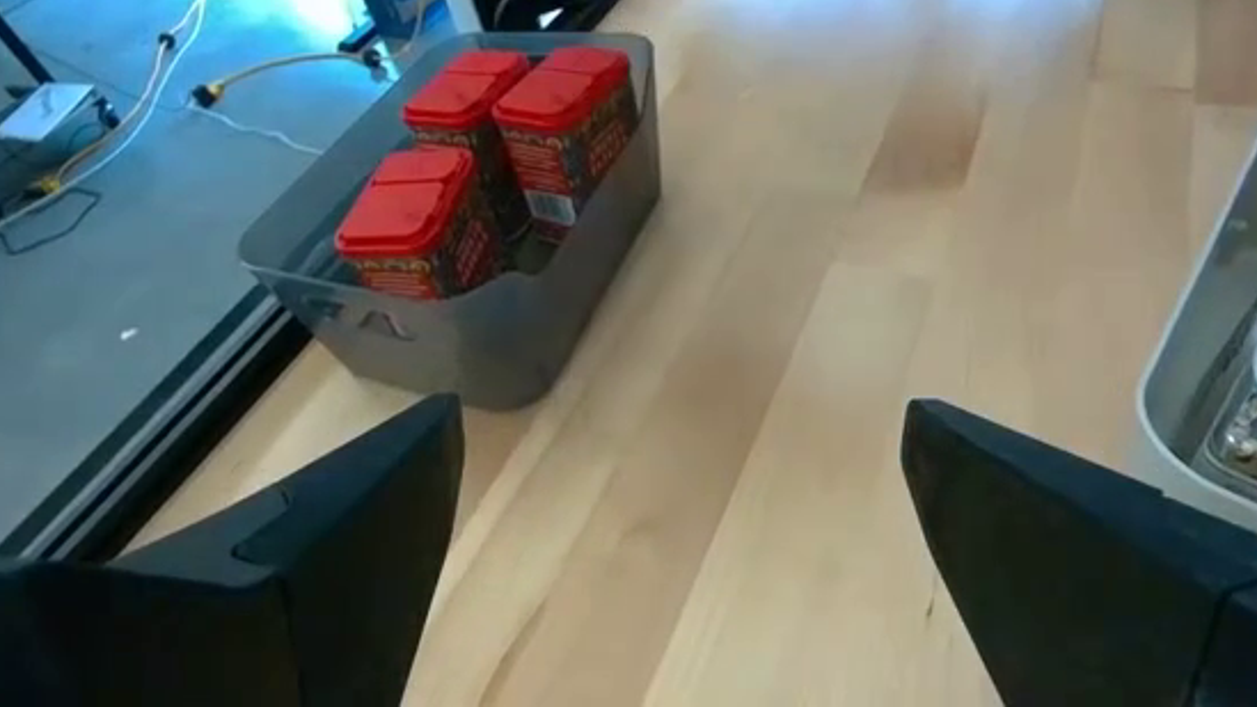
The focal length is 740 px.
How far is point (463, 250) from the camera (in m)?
0.332
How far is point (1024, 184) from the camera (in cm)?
36.6
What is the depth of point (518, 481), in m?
0.311
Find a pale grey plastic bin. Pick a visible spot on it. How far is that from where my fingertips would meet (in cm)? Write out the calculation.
Where the fingertips would meet: pixel (666, 432), depth ~ 11.0 cm
Pale grey plastic bin: pixel (481, 344), depth ~ 29.8 cm
Ahead = object depth - fingertip depth = 29.8 - 11.0 = 18.8 cm
Right of the fingertips ~ -5.6 cm
Down from the fingertips ~ -0.2 cm
Distance = sqrt(ahead**2 + right**2 + down**2) = sqrt(18.8**2 + (-5.6)**2 + (-0.2)**2) = 19.6 cm
